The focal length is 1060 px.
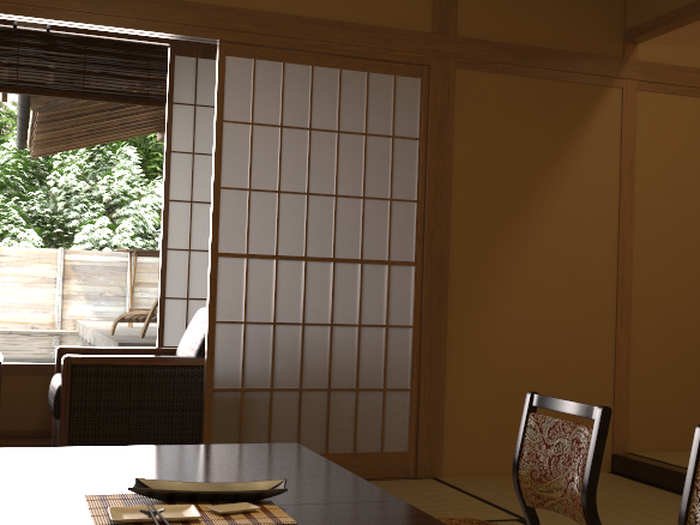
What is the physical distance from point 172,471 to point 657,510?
2.30 metres

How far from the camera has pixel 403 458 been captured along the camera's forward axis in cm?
494

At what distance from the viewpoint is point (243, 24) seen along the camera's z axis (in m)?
4.73

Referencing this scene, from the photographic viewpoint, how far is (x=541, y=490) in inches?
128

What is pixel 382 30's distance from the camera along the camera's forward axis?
4.92m

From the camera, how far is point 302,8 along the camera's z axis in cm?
483

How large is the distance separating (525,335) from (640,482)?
0.88 meters

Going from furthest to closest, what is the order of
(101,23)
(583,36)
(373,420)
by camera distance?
(373,420)
(583,36)
(101,23)

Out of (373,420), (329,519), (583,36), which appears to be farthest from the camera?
(373,420)

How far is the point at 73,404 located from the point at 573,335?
93.6 inches

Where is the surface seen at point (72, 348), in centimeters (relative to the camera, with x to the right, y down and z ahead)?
(-142, 44, 557)

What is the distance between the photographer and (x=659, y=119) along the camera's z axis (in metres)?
5.37

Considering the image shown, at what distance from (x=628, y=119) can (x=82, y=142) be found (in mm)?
6903

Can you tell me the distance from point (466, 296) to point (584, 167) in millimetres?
908

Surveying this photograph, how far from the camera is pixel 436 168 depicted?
4.99m

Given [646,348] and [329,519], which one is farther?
[646,348]

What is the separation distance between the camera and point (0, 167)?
16362 mm

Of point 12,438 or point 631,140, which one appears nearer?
point 631,140

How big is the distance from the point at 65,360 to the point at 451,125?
6.76 ft

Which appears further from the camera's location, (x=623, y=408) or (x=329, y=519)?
(x=623, y=408)

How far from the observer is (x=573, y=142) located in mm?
5225

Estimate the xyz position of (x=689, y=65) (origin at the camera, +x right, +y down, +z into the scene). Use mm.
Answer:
(1770, -1029, 5436)

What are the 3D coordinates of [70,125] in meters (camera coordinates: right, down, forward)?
(-2.42, -1.19, 9.43)
